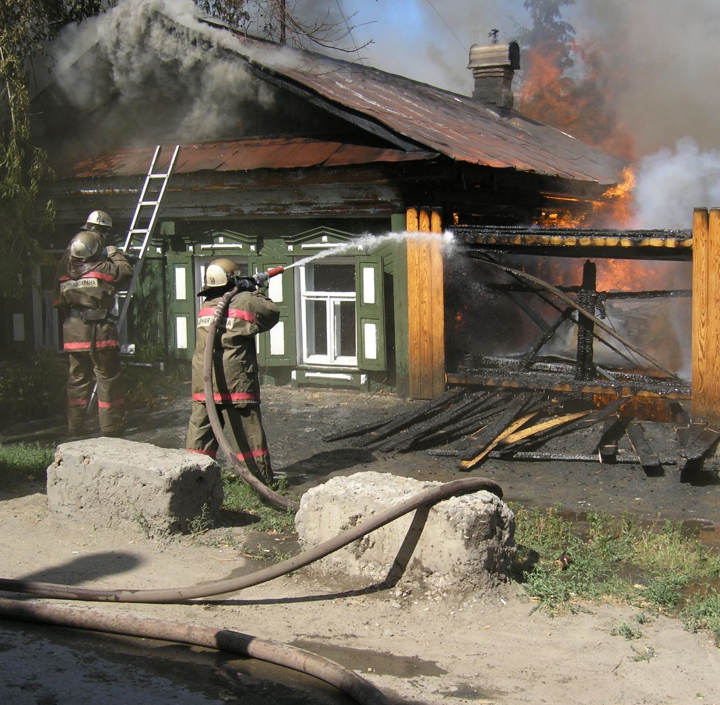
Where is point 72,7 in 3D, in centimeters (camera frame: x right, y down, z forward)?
(-426, -510, 1302)

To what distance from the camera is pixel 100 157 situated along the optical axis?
13.7 meters

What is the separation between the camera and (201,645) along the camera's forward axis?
13.5 feet

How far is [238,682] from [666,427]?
19.3 ft

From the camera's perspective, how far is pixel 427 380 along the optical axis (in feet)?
35.9

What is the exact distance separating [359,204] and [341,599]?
7.20 meters

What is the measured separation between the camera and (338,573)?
5172 millimetres

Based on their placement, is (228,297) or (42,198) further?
(42,198)

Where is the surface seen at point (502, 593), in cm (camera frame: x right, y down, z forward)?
(79, 133, 485)

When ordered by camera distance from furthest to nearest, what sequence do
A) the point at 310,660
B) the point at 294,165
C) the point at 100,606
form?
the point at 294,165
the point at 100,606
the point at 310,660

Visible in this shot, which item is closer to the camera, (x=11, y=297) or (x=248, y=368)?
(x=248, y=368)

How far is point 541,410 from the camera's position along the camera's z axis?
9.42 meters

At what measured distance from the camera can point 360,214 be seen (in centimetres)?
1134

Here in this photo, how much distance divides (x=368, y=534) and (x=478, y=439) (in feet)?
12.3

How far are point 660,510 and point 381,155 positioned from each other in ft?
18.7

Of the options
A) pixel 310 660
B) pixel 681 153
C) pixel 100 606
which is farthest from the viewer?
pixel 681 153

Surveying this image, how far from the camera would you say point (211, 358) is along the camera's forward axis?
6660 millimetres

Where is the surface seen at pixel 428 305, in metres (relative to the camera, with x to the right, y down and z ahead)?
(0.84, -0.57, 10.86)

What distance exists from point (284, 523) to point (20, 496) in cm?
225

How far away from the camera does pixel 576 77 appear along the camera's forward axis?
3976cm

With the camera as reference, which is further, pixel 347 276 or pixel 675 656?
pixel 347 276

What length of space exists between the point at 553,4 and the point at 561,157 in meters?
34.2

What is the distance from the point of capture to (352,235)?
1154cm
